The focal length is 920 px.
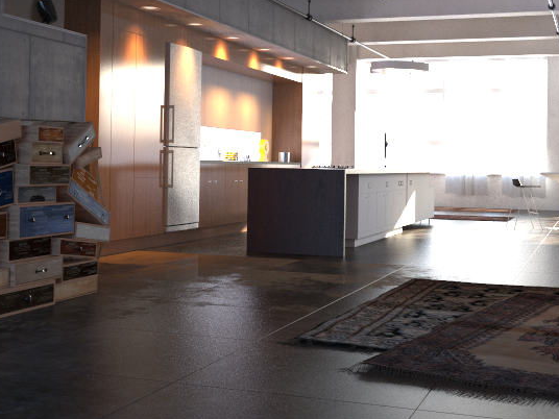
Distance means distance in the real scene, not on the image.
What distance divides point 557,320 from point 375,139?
18.3 metres

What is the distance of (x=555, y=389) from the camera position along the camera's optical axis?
167 inches

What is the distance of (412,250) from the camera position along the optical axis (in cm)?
1114

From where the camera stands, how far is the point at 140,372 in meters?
4.42

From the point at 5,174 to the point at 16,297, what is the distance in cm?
81

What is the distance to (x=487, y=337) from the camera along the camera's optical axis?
541 centimetres

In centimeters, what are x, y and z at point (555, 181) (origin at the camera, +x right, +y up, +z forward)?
(667, 68, 2267)

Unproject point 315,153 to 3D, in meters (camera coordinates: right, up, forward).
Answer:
(0.65, 1.02, 16.89)

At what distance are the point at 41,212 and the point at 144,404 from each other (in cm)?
284

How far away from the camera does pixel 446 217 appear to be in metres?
18.5

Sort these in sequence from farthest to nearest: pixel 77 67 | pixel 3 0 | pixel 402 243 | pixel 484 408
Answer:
pixel 402 243 > pixel 77 67 > pixel 3 0 > pixel 484 408

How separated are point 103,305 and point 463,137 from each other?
18034 mm

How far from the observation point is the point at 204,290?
7304 millimetres

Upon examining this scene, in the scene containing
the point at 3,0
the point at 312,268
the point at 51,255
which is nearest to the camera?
the point at 51,255

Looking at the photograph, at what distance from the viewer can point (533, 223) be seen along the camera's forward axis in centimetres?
1712

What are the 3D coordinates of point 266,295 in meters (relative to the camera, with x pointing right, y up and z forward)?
(-0.10, -0.65, 7.09)

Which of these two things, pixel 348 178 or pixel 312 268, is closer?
pixel 312 268

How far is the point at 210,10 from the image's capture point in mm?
10863

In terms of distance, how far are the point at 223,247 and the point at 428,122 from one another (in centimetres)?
1369

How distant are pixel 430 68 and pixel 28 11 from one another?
17263 mm

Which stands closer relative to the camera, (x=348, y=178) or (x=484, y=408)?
(x=484, y=408)

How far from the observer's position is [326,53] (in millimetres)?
15670

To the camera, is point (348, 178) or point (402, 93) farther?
point (402, 93)
